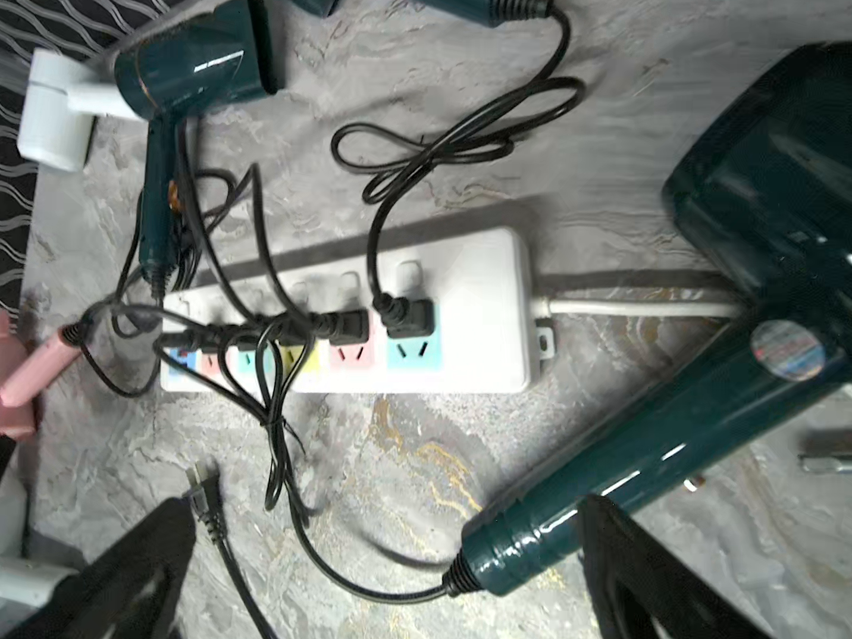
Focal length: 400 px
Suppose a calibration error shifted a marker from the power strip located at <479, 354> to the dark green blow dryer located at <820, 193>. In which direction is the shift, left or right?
right
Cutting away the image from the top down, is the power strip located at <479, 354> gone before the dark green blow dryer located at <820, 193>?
no
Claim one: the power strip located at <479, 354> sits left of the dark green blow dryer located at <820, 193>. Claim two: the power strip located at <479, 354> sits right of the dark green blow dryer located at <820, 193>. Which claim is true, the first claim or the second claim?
the first claim
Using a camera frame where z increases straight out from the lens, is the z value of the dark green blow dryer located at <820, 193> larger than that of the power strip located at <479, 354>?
no
